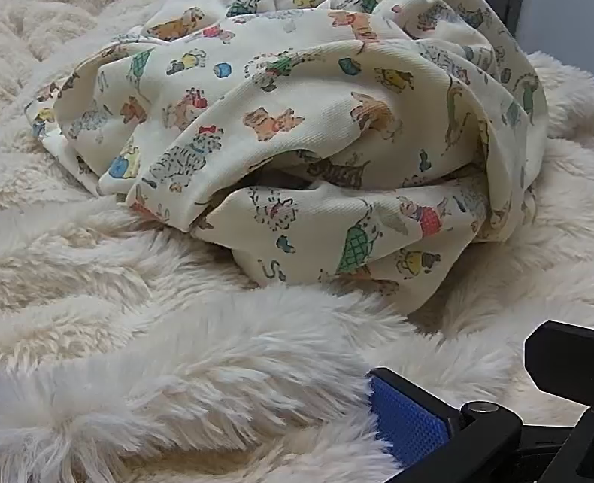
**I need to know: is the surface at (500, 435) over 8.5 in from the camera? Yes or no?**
No.

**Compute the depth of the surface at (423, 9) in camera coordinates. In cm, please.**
Approx. 23.0 cm.

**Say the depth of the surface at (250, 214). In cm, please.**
Approx. 18.9 cm.

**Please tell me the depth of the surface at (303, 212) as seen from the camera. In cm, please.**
Approx. 18.7 cm.

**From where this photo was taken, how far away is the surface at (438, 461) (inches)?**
Approx. 3.2 in.

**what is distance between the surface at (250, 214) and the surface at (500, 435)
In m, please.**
Approx. 0.120 m.

